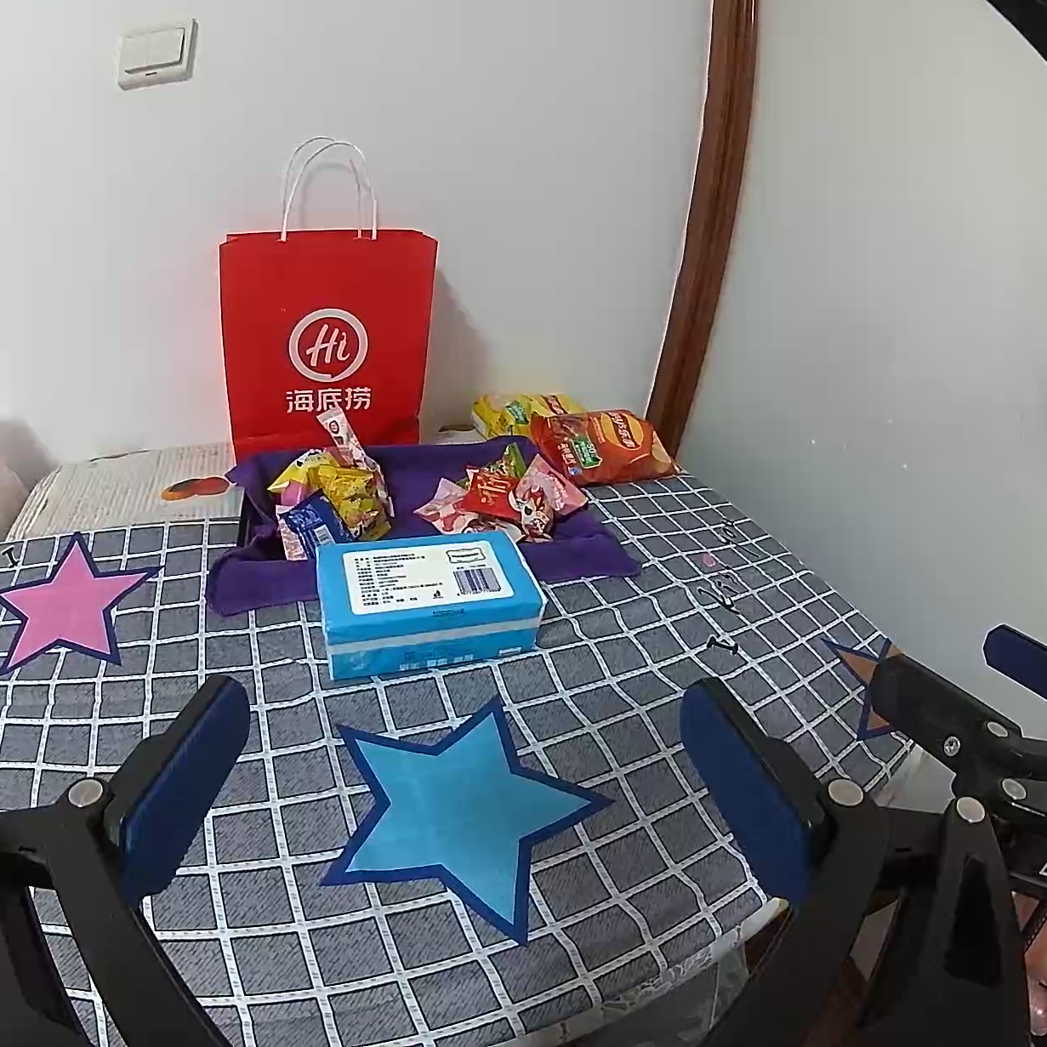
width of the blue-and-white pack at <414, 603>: 10 centimetres.
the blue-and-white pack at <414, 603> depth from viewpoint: 35 centimetres.
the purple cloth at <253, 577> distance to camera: 39 centimetres.
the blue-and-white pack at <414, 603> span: 15 centimetres.
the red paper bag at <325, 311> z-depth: 49 centimetres.
